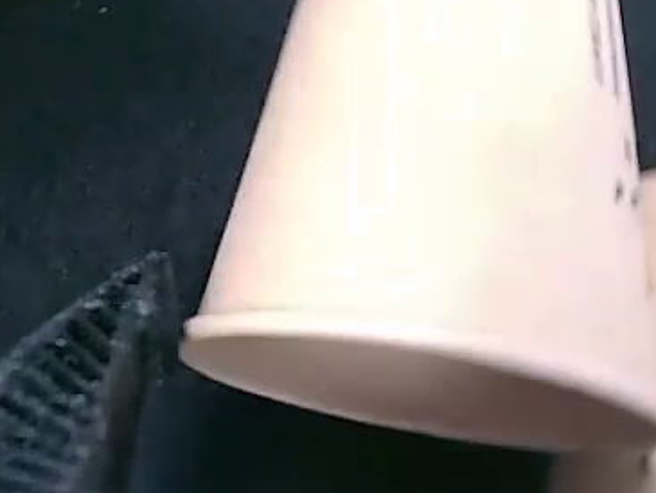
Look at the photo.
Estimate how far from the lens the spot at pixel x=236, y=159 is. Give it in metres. About 0.169 metres from the camera.
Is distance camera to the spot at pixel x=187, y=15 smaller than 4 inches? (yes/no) no
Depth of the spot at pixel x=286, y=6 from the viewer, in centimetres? Around 17.7 centimetres.
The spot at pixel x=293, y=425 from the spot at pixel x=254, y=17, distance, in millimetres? Roughly 86 millimetres.
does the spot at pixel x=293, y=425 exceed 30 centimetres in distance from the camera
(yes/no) no
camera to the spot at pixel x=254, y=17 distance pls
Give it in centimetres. Close to 17.3 centimetres.
